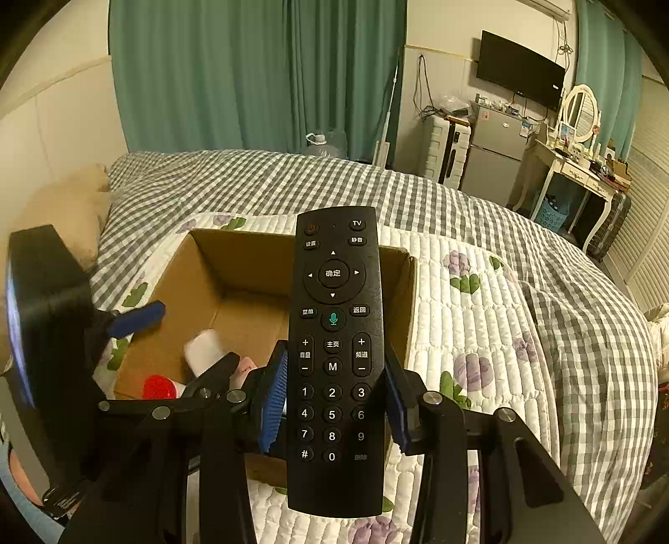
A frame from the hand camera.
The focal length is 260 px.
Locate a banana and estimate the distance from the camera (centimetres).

I don't see a banana.

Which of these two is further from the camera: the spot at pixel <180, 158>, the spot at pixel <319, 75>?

The farther one is the spot at pixel <319, 75>.

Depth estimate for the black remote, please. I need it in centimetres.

Looks like 10 centimetres.

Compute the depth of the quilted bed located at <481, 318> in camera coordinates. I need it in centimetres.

28 centimetres, roughly.

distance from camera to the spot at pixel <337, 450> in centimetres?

Somewhere near 9 centimetres.

